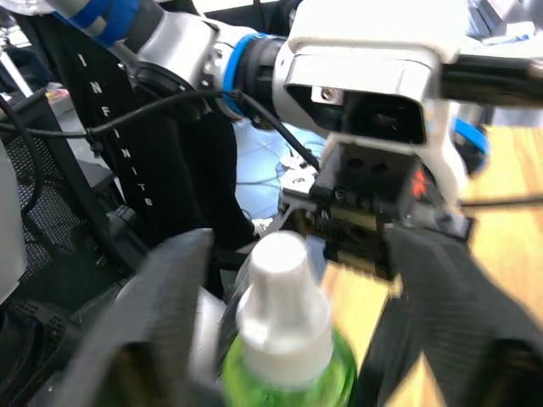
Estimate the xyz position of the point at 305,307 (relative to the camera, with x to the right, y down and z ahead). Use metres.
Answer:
(0.008, 0.027, 0.083)

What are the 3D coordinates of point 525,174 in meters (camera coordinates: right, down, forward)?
(0.316, -0.033, 0.411)

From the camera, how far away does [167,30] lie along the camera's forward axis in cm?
23.7

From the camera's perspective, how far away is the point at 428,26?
8.4 centimetres

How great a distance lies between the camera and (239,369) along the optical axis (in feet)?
0.320

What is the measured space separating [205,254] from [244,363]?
0.034 m

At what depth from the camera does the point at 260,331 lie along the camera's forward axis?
0.085 meters

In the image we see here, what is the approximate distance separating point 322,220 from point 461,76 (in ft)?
0.250

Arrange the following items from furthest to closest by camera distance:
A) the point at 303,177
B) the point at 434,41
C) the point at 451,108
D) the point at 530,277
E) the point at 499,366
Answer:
1. the point at 530,277
2. the point at 303,177
3. the point at 451,108
4. the point at 434,41
5. the point at 499,366

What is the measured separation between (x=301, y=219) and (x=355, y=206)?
0.103 feet

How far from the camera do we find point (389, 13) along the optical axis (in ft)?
0.292

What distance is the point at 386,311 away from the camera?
11.0 centimetres

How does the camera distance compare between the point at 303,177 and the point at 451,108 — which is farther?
the point at 303,177

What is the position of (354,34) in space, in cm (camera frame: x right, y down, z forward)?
(2.2, -4.6, 9.0)

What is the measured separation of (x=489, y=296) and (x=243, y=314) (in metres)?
0.059

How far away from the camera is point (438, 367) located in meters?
0.072

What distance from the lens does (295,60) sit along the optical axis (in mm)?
105

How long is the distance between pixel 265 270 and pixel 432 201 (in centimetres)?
8.5

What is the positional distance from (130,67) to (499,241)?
0.375 metres

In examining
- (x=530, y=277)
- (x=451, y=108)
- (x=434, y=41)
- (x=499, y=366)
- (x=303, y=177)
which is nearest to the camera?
(x=499, y=366)

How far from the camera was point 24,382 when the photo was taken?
0.270m

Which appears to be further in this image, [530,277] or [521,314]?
[530,277]

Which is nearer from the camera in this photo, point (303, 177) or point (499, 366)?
point (499, 366)
